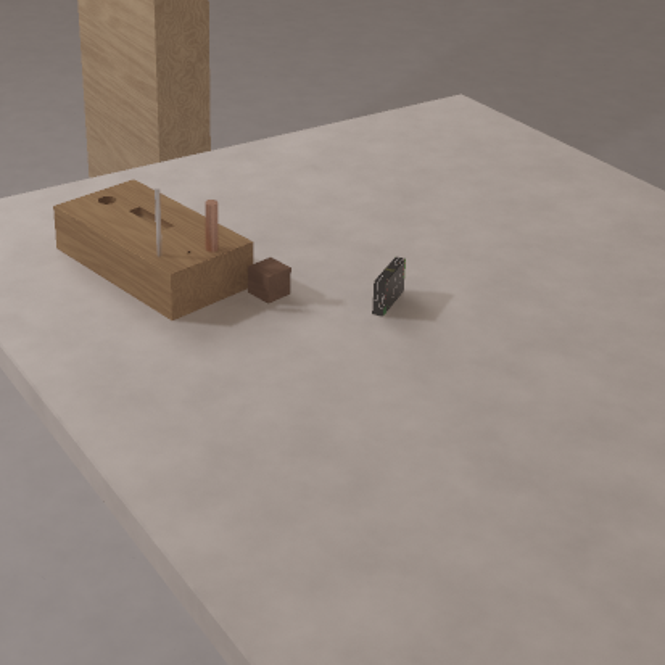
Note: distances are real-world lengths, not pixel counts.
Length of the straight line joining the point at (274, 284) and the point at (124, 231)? 6.2 inches
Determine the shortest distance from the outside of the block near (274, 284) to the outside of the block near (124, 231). 0.2 inches
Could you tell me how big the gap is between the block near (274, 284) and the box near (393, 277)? 3.3 inches
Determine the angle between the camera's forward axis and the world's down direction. 59 degrees
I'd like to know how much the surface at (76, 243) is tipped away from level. 90 degrees
